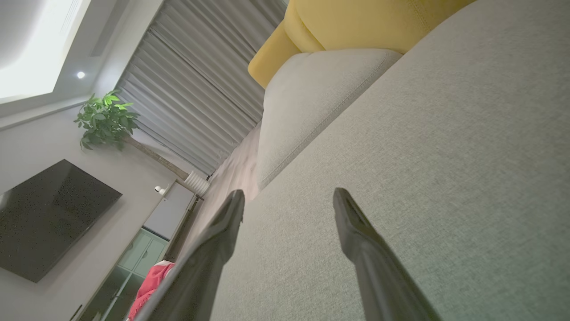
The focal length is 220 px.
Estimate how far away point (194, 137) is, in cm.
397.7
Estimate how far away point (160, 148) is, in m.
3.85
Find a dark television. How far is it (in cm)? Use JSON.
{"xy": [49, 219], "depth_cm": 191.2}
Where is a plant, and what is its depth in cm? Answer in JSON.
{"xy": [104, 123], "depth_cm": 284.1}
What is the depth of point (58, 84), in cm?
272.7
